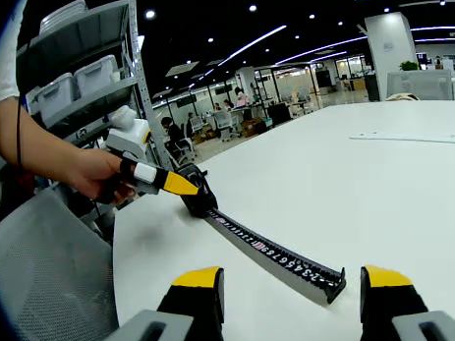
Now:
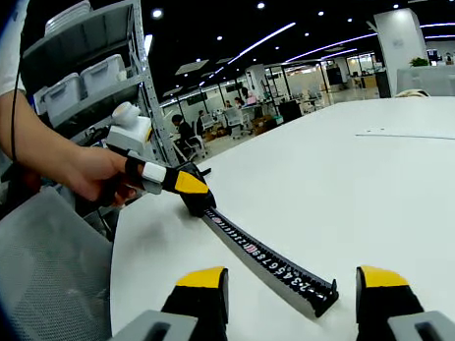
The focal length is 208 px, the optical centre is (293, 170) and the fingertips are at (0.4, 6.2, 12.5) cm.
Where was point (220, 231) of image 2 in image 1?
[226, 230]
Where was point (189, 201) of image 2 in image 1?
[189, 202]
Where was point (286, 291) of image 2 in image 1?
[298, 282]
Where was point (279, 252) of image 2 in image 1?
[287, 247]
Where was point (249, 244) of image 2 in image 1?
[256, 241]
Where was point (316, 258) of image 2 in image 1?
[322, 252]
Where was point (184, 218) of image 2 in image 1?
[185, 219]
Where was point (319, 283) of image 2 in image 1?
[328, 273]
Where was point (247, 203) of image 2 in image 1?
[248, 204]
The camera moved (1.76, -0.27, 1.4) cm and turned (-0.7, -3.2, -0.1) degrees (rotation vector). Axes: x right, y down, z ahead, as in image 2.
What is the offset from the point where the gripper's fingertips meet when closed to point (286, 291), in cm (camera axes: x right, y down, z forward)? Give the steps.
Same point in image 1: (298, 282)
Lens distortion: large, but it mostly cancels out here
With the camera's turn undone = (298, 282) rotated by (0.7, 3.2, 0.1) degrees = (309, 279)
Disparity in x = 309 - 286 = 23 px
Pixels from centre = 309 - 293 = 16 px
Depth = (focal length × move right - pixels from centre × move ahead) / disparity = (208 × 1.76 - 16 × 1.4) / 23 = (366.08 - 22.4) / 23 = 343.68 / 23 = 14.9 cm
Right of the camera ≈ -0.6 cm
Down from the camera ≈ 9.8 cm
From the fingertips = (right, down, depth) - fingertips = (-0.6, 9.8, 14.9) - (0.4, 6.2, 12.5) = (-1.0, 3.6, 2.4) cm
Would the fingertips close on that exact spot? no
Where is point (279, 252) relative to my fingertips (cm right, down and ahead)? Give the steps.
Same point in image 1: (287, 247)
Lens distortion: small
With the camera's turn undone = (287, 247) rotated by (0.7, 3.2, 0.1) degrees = (298, 244)
Disparity in x = 298 - 279 = 19 px
Pixels from centre = 298 - 293 = 5 px
Depth = (focal length × move right - pixels from centre × move ahead) / disparity = (208 × 1.76 - 5 × 1.4) / 19 = (366.08 - 7) / 19 = 359.08 / 19 = 18.9 cm
Right of the camera ≈ -1.3 cm
Down from the camera ≈ 7.8 cm
From the fingertips = (right, down, depth) - fingertips = (-1.3, 7.8, 18.9) - (0.4, 6.2, 12.5) = (-1.7, 1.6, 6.4) cm
Would the fingertips close on that exact spot? no
